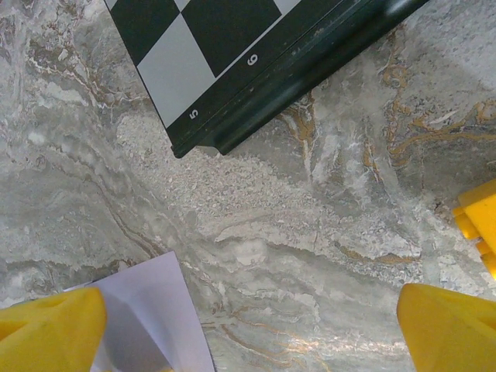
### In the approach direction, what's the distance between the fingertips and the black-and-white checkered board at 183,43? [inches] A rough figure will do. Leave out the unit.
4

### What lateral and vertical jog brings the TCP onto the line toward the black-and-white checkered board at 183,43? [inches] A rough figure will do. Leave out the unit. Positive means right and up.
-1, 3

